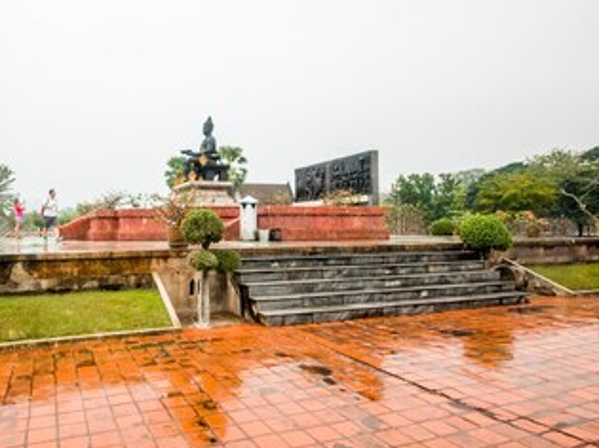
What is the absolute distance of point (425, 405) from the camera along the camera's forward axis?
172 inches

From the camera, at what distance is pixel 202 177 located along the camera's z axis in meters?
15.8

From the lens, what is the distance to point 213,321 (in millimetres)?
7255

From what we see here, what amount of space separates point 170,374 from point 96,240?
878 cm

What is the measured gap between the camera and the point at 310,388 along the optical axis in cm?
456

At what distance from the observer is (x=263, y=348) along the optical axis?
5.90 meters

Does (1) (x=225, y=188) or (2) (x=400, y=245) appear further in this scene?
(1) (x=225, y=188)

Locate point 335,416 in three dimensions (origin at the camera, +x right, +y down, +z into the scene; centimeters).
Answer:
(23, 162, 395)

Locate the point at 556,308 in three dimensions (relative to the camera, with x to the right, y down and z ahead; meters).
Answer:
(4.41, 1.56, 9.70)

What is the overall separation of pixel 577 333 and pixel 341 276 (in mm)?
3421

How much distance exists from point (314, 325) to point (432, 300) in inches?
102

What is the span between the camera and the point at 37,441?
3.03 metres

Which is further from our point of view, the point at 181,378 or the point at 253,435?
the point at 181,378

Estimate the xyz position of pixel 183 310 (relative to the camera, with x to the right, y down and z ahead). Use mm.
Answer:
(-2181, 1596, 7904)

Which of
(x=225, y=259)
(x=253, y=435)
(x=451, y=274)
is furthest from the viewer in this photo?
(x=451, y=274)

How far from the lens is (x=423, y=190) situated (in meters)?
59.2

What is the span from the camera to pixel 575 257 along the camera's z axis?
14.0 meters

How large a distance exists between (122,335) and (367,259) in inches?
222

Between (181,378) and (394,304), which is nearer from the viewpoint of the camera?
(181,378)

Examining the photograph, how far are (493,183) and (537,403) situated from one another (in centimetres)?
4901

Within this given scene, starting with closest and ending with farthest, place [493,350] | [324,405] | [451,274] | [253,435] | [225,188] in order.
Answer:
1. [253,435]
2. [324,405]
3. [493,350]
4. [451,274]
5. [225,188]

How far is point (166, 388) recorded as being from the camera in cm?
430

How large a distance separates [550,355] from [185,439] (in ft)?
15.6
